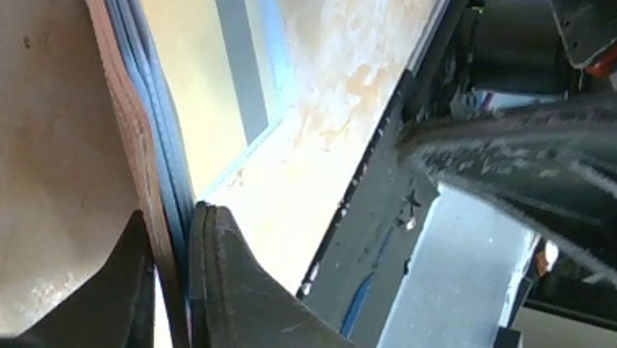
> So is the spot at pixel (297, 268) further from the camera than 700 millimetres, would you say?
Nope
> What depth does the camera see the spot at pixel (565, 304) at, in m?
It's roughly 4.869 metres from the lens.
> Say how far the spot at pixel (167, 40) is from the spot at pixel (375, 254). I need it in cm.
roughly 24.6 centimetres
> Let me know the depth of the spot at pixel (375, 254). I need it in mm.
It's 412 millimetres away.
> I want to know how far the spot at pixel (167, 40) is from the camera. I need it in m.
The camera is 0.192 metres from the spot at pixel (167, 40).
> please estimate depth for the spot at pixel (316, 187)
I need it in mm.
Around 331 millimetres.
